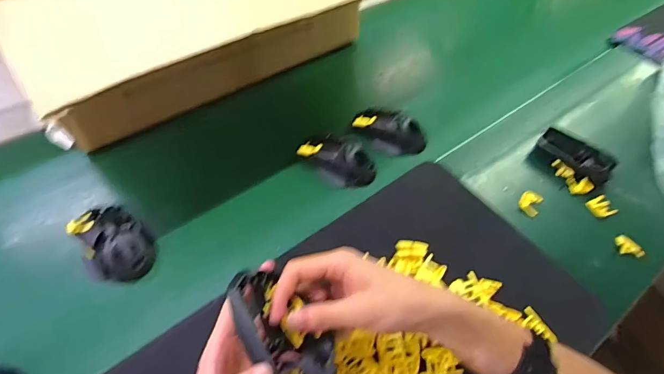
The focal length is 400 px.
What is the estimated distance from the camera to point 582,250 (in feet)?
1.595

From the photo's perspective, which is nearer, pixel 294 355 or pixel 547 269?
pixel 294 355

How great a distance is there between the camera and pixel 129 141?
0.668 m

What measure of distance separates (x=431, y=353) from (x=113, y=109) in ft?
1.764

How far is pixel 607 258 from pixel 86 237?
63.8 centimetres

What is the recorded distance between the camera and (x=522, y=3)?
1.277 m

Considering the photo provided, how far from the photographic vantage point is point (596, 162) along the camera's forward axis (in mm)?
548

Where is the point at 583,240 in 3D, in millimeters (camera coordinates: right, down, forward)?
(330, 70, 493)

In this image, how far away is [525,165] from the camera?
57.3 centimetres

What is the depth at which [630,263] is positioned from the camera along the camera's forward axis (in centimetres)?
48.6

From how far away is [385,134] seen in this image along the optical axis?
0.590 meters

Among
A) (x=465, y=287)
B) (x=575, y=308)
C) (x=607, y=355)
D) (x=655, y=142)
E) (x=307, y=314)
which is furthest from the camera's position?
(x=607, y=355)

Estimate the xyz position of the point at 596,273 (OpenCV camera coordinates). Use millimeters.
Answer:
(334, 110, 474)

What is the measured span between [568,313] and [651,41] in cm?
62.2

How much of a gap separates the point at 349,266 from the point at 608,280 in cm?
36.1

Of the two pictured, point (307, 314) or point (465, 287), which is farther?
point (465, 287)

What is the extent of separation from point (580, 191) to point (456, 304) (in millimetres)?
330

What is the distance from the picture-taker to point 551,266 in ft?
1.627

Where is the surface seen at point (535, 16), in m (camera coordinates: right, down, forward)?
(0.667, -0.554, 1.255)

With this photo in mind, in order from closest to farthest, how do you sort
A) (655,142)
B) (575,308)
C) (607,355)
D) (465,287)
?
(465,287) → (575,308) → (655,142) → (607,355)

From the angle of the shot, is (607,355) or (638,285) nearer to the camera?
(638,285)

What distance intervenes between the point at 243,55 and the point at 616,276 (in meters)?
0.632

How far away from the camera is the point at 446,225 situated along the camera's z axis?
66.0 centimetres
